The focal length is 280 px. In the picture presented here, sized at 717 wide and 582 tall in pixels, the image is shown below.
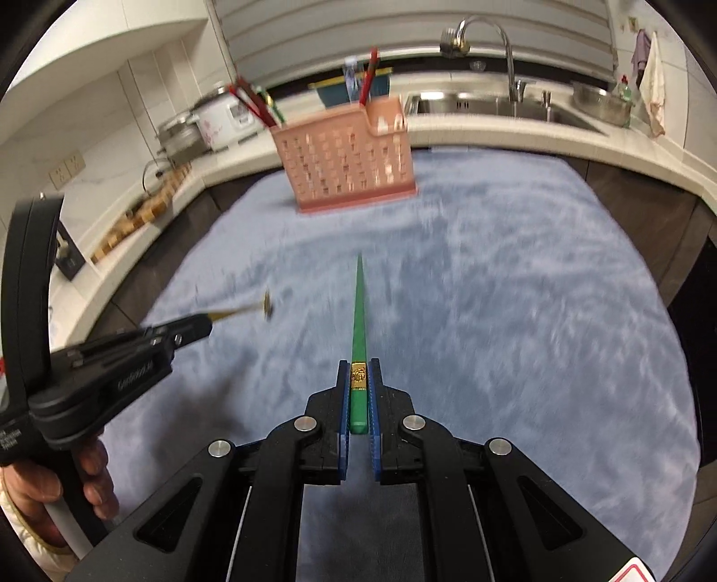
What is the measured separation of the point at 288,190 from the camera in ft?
1.649

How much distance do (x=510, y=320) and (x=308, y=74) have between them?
122.6 cm

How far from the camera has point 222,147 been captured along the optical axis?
2.614 ft

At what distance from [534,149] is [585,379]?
1.679 ft

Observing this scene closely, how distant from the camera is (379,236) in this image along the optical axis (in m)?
0.325

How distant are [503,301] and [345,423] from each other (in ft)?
0.647

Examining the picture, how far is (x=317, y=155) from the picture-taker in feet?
1.114

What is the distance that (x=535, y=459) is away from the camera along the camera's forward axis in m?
0.136

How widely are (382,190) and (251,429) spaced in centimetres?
34.1

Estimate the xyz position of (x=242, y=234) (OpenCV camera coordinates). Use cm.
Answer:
(-19.3, -10.8, 41.8)

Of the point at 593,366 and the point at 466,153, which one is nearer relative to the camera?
the point at 593,366

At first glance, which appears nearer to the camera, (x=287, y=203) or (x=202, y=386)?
(x=202, y=386)

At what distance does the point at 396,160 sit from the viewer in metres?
0.343

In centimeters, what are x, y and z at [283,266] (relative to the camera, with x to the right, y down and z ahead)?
(-9.4, -4.2, 33.0)

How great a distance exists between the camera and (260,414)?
0.208 m

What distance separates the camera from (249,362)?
24.5 cm

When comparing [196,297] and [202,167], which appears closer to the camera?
[196,297]

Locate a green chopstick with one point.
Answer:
[358,314]
